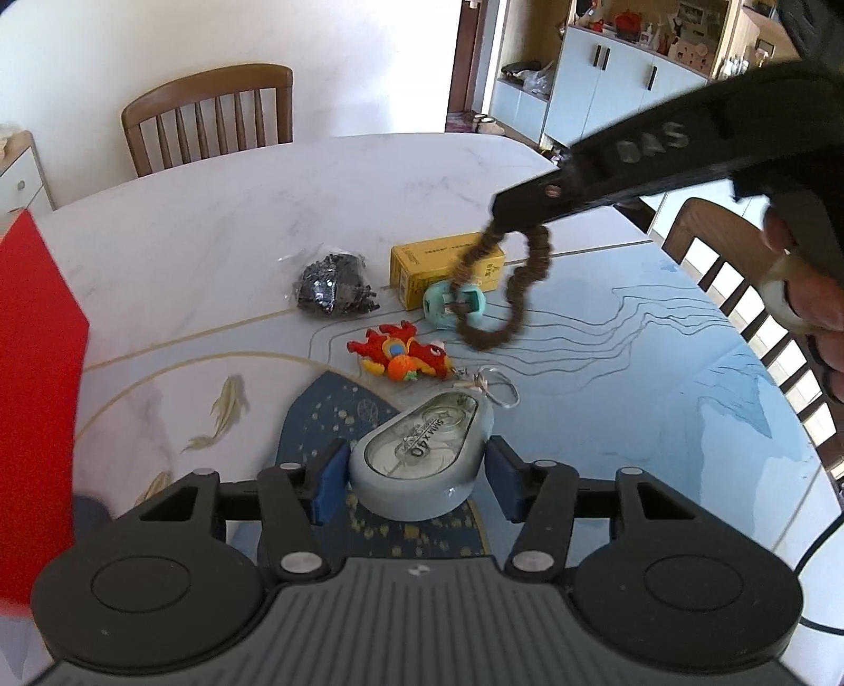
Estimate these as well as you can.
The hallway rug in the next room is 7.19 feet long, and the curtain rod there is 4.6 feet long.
Question: Am I right that the black-bead bag at <332, 285> is wider than 10 centimeters? Yes or no?
Answer: no

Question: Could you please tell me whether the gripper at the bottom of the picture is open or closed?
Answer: The gripper looks open, with its two blue-tipped fingers apart on either side of an object.

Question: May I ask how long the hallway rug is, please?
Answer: The hallway rug is 7.19 feet long.

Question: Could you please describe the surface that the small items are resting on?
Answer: They are resting on a pale table with a printed pattern of blue areas, thin dark lines and gold curves.

Question: How far do you reckon the yellow carton at <422, 264> is from the thing at <422, 454>? Round it.
Answer: Roughly 13 centimeters.

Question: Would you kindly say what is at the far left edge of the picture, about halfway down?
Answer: It is a large, plain red object with flat sides, only partly in view.

Question: Please determine how far apart the thing at <401, 353> and the black-bead bag at <332, 285> are. Round it.
Answer: Around 6 centimeters, point to point.

